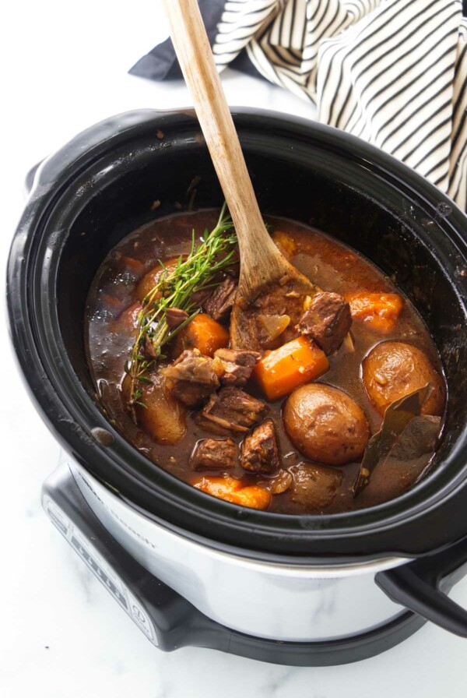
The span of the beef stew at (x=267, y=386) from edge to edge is 9.9 inches.
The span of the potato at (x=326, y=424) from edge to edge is 2.4 inches.
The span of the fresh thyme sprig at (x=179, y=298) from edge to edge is 1.4 inches.
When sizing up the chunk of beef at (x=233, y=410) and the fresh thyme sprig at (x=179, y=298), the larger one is the fresh thyme sprig.
